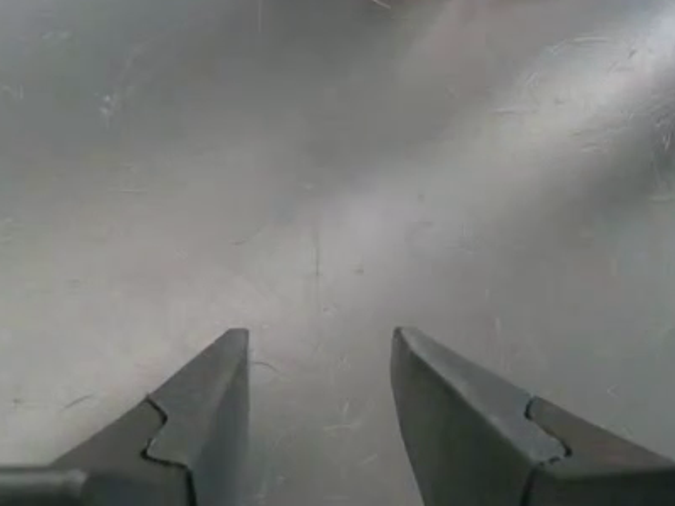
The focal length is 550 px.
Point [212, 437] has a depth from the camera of 6.6 centimeters.
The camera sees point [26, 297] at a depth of 18.6 centimeters.
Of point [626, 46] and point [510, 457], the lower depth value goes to point [510, 457].
